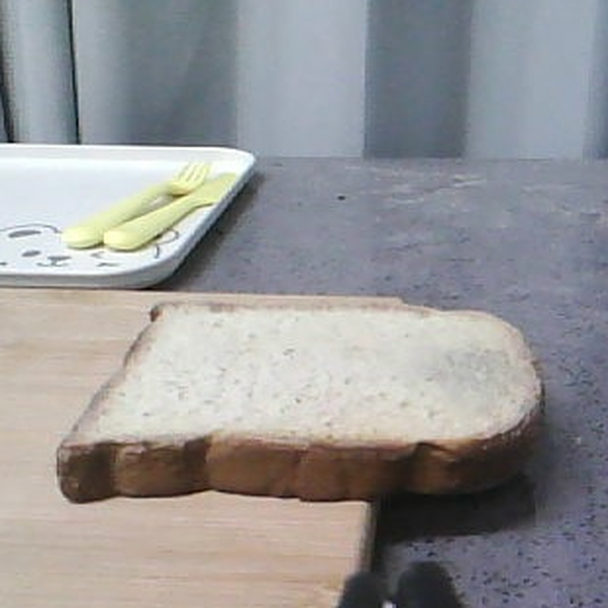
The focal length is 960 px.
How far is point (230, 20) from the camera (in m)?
0.727
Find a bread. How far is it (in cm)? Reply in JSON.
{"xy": [289, 399], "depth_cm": 29.5}
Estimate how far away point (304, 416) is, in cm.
28.5
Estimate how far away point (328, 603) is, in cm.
23.2
